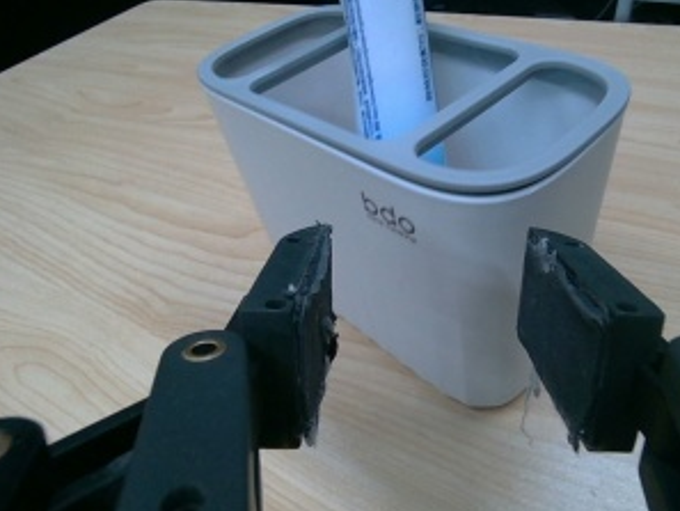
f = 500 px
> How far does the camera sit from point [78, 234]? Tell me briefly.
331 mm.
> How far does the camera sit from the tube at pixel [390, 53]? Tell me briefly.
159 mm.
> How far does the camera sit from point [653, 244]? Tell me briefly.
233 mm.
> How far does the camera sit from point [259, 124]? Tell me briefly.
166 mm.
